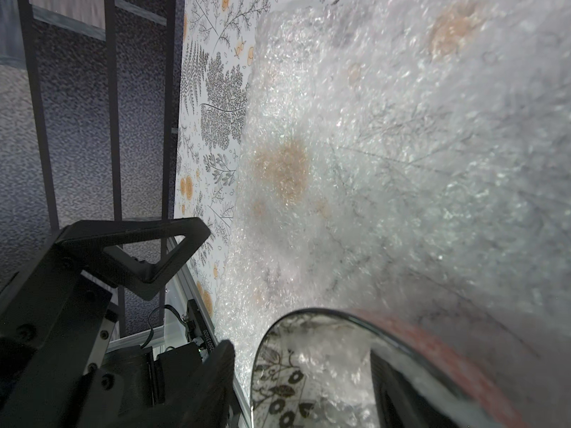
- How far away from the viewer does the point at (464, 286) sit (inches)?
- 3.7 in
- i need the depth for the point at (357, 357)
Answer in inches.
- 3.8 in
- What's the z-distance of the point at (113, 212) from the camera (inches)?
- 19.9 in
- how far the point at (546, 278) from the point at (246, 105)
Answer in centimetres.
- 23.3 cm
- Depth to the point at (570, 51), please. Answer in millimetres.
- 69 mm
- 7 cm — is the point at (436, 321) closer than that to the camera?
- no
